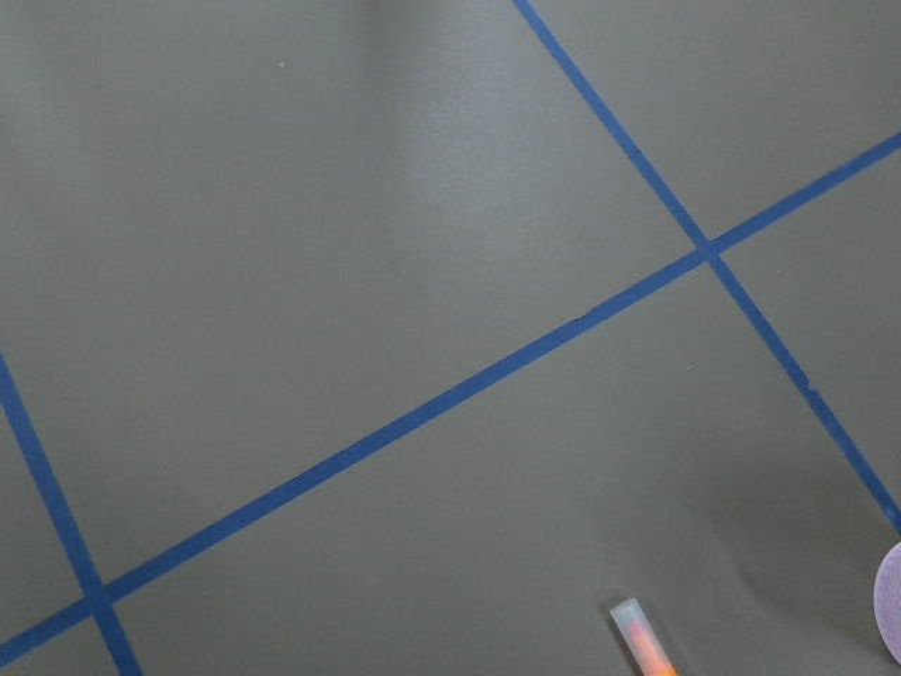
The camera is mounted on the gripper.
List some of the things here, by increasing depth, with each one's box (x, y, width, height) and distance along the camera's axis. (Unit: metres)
orange and white stick: [611, 599, 66, 77], 0.344 m
light purple round object: [874, 544, 27, 119], 0.362 m

